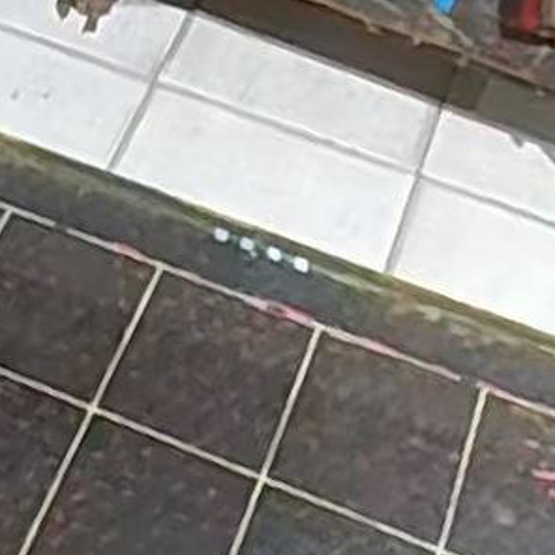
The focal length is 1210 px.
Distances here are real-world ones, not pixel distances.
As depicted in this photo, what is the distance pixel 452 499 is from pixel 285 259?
16.9cm

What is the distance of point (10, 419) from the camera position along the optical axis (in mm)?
662

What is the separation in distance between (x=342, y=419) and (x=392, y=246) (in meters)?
1.02

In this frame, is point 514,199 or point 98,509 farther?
point 514,199

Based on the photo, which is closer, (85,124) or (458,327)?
(458,327)

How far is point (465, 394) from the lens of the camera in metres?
0.70

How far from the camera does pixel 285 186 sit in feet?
5.62

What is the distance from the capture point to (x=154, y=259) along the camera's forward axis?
72.9 centimetres

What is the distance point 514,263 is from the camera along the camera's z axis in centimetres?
170.1

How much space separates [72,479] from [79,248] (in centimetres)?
14.6

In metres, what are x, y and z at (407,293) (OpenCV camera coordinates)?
(0.078, 0.009, 0.742)

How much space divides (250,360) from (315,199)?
1024 millimetres

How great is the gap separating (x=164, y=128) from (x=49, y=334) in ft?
3.50

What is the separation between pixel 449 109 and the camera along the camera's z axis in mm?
1825

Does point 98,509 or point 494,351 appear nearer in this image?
point 98,509

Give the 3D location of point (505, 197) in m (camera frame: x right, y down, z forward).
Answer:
(0.318, -0.113, 1.729)

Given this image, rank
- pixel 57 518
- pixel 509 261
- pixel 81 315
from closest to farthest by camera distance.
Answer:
1. pixel 57 518
2. pixel 81 315
3. pixel 509 261

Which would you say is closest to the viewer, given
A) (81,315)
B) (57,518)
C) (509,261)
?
(57,518)

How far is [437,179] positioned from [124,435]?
1.14 metres

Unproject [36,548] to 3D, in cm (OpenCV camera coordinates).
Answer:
(-12.4, 13.9, 62.8)

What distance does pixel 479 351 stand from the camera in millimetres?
719

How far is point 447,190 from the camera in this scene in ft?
5.67

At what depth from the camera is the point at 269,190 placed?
5.600ft
